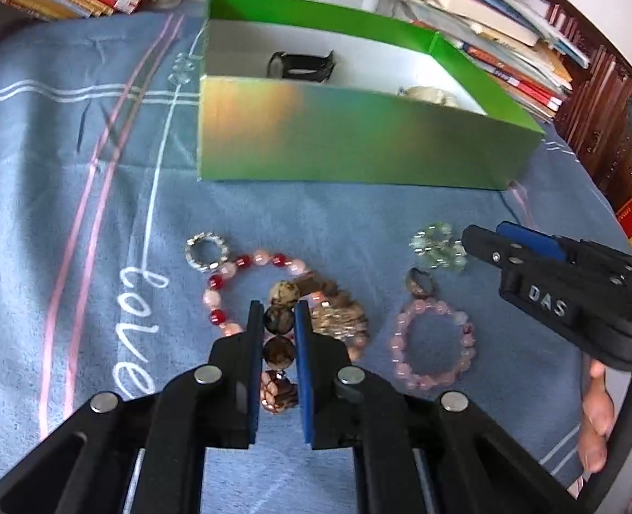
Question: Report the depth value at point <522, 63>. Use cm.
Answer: 36.2

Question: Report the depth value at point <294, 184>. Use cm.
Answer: 21.6

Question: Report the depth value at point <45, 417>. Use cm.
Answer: 10.1

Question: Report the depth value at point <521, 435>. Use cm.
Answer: 15.4

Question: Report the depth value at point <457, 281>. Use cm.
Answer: 21.0

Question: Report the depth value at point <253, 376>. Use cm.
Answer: 7.8

